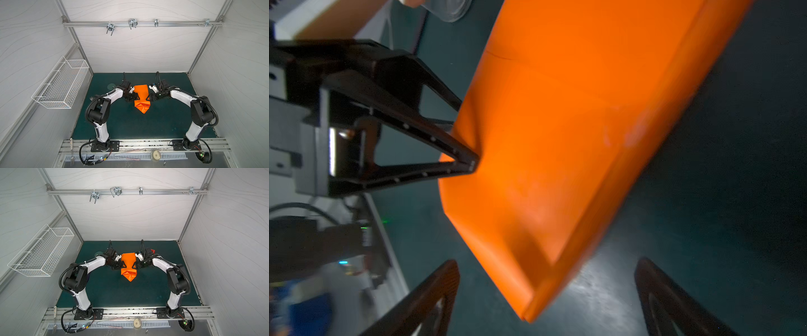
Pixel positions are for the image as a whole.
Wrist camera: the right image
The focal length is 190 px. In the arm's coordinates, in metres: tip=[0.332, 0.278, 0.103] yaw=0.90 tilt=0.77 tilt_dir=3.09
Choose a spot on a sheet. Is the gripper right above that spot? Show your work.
Sheet: pixel (574, 130)
Going straight down, the gripper lands at: (591, 238)
Offset right in the image ≈ 0.017 m, after correcting for the viewing angle (in raw pixels, the point is left of the landing spot)
Offset up in the image ≈ 0.067 m
Image right, in the arm's axes = (cos(yaw), sin(yaw)) = (cos(0.90), sin(0.90)) = (0.622, 0.783)
Image up, in the arm's axes = (-sin(yaw), cos(yaw)) = (-0.783, 0.622)
Move = offset right × image right + offset up × image up = 0.017 × (0.622, 0.783) + 0.067 × (-0.783, 0.622) = (-0.042, 0.055) m
New position = tip + move = (0.332, 0.278) + (-0.042, 0.055) = (0.290, 0.333) m
Length of the move = √((-0.042)² + 0.055²) = 0.069 m
Lined up (within 0.02 m)? 0.069 ≥ 0.02, so no
